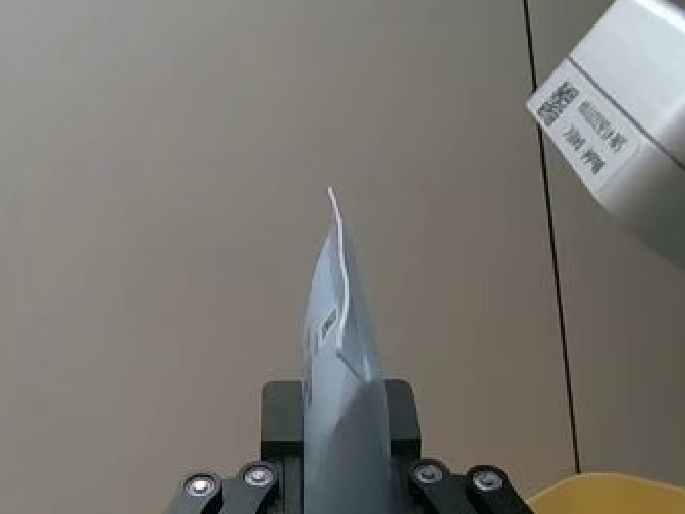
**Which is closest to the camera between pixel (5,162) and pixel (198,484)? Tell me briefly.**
Pixel (198,484), I think.

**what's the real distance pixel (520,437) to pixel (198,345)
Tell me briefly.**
Straight line: 0.263 m.

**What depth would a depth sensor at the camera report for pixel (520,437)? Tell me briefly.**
Close to 0.556 m.

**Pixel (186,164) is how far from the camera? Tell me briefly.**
Maybe 0.392 m.

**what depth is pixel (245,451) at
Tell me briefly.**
Depth: 0.415 m.

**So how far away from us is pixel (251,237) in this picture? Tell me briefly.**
It's 0.417 m away.

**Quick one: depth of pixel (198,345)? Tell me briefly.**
Looks like 0.398 m.

